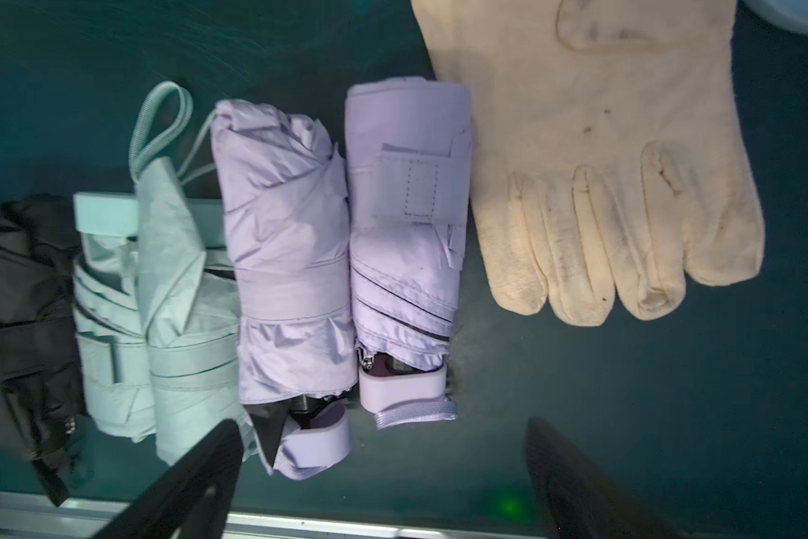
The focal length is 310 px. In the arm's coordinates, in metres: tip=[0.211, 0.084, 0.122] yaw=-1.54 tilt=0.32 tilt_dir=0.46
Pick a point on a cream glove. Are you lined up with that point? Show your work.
Cream glove: pixel (598, 170)
Where the gripper would land: (400, 336)
Offset right in the picture: about 0.109 m
Offset up in the picture: about 0.087 m
Picture right, in the arm's axes = (cos(yaw), sin(yaw)) = (cos(-1.54), sin(-1.54)) = (0.031, -1.000)
Picture up, in the arm's axes = (-sin(yaw), cos(yaw)) = (1.000, 0.031)
Move = offset right * picture right + offset up * picture up = 0.109 * (0.031, -1.000) + 0.087 * (1.000, 0.031) = (0.090, -0.106) m
Goal = tip + move = (0.211, 0.084) + (0.090, -0.106) = (0.301, -0.022) m
Distance to move = sqrt(0.090^2 + (-0.106)^2) = 0.139 m
Lined up (within 0.02 m)? 0.139 >= 0.02, so no
